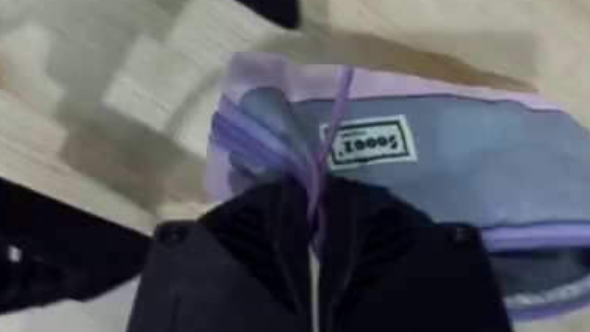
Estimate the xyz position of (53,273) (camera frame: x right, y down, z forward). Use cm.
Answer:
(-7.9, 3.5, 19.2)

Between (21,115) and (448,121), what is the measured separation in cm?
25.2

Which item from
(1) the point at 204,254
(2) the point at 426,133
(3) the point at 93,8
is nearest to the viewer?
(1) the point at 204,254

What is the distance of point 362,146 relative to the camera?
21.2 cm

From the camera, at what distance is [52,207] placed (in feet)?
0.643

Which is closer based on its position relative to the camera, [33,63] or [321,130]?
[321,130]

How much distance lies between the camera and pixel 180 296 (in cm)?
14.5

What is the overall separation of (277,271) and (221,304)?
0.78 inches

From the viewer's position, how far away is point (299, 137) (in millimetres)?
201

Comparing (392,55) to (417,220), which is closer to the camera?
(417,220)

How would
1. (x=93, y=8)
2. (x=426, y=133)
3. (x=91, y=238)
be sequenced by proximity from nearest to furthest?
1. (x=91, y=238)
2. (x=426, y=133)
3. (x=93, y=8)

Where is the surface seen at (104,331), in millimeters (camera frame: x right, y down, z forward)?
(-118, 102, 362)

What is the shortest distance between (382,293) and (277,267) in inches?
1.18

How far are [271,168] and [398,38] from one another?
0.170 metres

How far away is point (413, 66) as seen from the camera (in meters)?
0.341

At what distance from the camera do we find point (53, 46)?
33.7 cm

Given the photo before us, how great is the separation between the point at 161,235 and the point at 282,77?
3.18 inches

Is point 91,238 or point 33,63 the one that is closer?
point 91,238

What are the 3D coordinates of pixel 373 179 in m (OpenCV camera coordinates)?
(0.029, 0.005, 0.208)

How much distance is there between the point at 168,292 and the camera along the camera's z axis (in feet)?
0.478

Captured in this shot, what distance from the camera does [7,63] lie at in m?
0.338

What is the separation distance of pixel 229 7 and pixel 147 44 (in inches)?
2.07

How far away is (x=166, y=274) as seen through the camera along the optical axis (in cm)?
15.1
